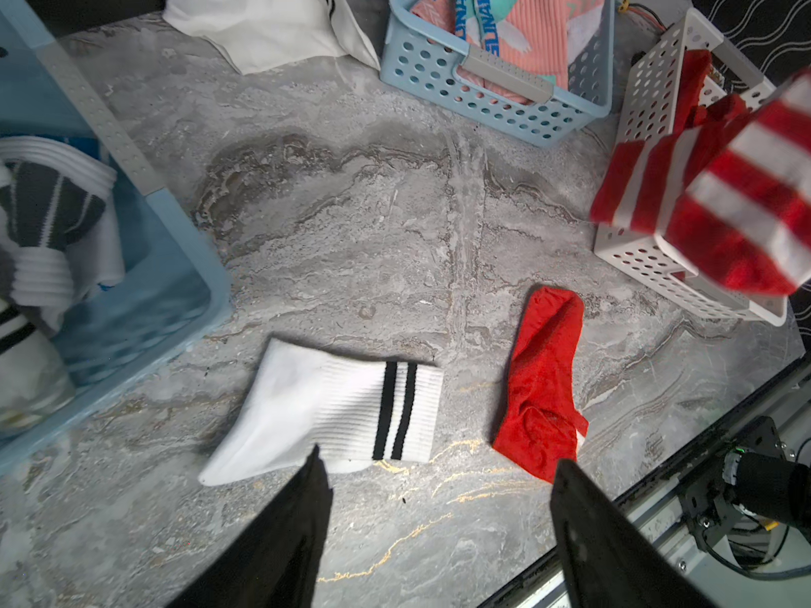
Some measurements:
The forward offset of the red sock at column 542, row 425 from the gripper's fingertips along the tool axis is 15.9 centimeters.
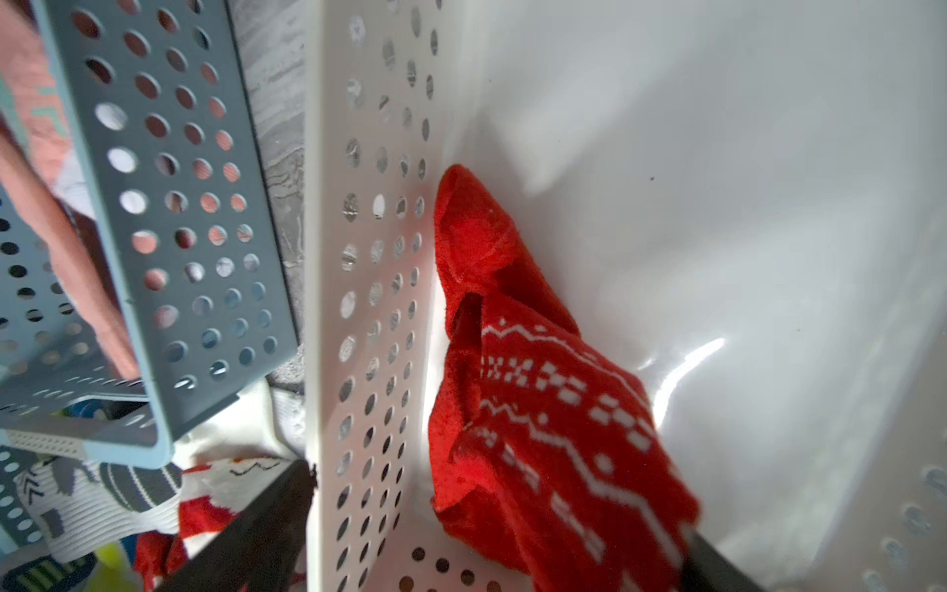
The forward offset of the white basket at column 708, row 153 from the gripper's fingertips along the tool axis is 7.3 centimeters.
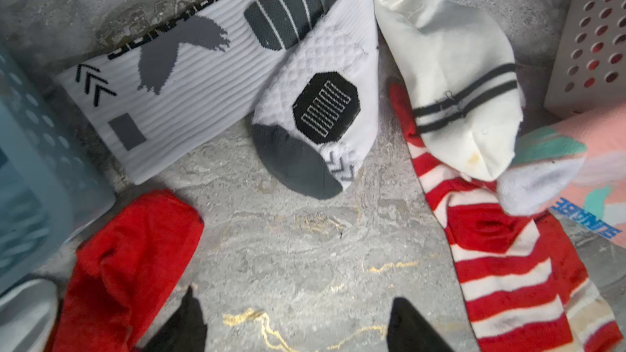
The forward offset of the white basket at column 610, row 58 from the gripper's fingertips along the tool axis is 17.5 centimeters.
